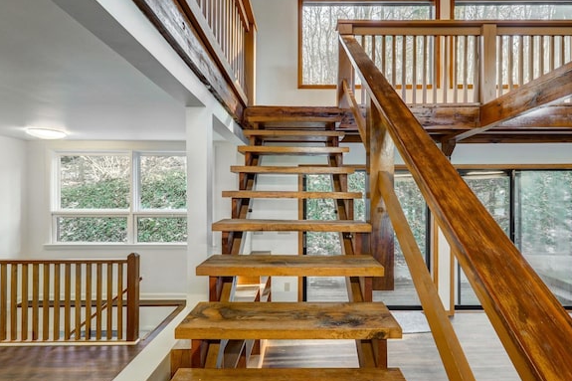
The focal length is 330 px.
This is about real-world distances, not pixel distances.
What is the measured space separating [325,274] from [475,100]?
100 inches

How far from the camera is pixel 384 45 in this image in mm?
2909

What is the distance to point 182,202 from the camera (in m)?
4.78

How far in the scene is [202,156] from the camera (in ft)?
6.37

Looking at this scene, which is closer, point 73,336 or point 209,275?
point 209,275

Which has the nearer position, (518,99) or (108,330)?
(518,99)

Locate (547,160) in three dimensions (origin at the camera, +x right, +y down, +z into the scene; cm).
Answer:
(328, -37, 403)

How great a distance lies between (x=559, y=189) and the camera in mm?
4104

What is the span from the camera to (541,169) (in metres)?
4.09

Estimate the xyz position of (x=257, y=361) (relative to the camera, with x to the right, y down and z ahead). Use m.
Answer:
(-0.26, 1.55, 2.95)

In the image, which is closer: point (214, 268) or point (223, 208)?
point (214, 268)

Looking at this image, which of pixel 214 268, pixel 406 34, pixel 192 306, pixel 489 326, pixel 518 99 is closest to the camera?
pixel 214 268

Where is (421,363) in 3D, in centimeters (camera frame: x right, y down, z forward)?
(127, 163, 304)

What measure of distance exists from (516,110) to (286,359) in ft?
9.37

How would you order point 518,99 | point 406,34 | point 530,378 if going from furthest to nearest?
point 406,34 > point 518,99 > point 530,378

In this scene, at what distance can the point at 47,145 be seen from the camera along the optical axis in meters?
4.63

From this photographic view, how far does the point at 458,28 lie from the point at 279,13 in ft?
7.96

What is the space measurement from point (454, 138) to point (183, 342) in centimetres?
353

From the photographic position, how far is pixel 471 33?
2.83 meters

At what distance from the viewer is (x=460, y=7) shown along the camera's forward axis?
4365 millimetres

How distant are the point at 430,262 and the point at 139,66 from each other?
3.96m

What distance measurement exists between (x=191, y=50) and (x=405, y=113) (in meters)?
1.09

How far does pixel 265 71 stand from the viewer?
177 inches
